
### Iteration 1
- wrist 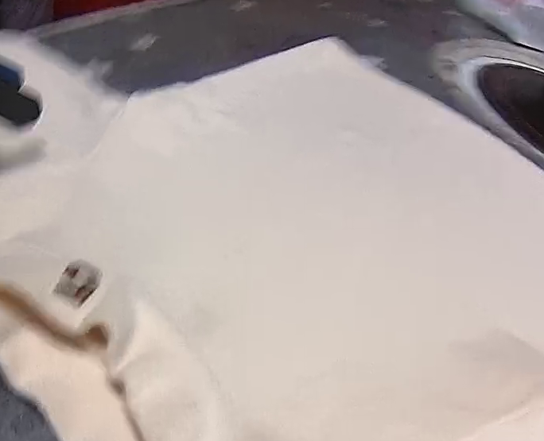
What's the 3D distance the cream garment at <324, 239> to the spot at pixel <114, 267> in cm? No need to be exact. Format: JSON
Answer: {"answer_cm": 10}
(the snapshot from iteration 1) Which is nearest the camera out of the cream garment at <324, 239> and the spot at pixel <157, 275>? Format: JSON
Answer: {"answer": "spot at pixel <157, 275>"}
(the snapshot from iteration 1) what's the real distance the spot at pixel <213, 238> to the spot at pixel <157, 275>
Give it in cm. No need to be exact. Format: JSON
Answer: {"answer_cm": 3}

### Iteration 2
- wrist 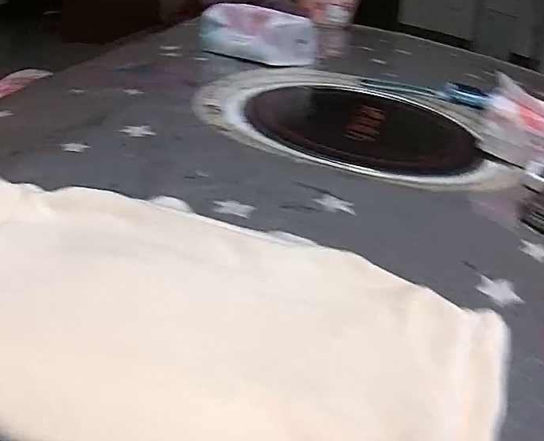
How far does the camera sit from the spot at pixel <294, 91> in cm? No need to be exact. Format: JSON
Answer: {"answer_cm": 63}
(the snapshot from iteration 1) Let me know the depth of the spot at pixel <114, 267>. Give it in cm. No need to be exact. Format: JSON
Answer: {"answer_cm": 23}
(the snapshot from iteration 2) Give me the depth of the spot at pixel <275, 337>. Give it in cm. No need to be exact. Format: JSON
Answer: {"answer_cm": 23}
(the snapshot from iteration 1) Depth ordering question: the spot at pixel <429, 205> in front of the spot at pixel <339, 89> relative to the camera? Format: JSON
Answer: {"answer": true}
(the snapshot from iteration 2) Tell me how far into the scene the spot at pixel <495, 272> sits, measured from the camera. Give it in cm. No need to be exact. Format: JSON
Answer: {"answer_cm": 35}
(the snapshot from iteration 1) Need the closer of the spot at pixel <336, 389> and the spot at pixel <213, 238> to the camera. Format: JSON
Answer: {"answer": "spot at pixel <336, 389>"}
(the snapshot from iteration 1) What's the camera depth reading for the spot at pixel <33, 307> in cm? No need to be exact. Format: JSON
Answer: {"answer_cm": 19}
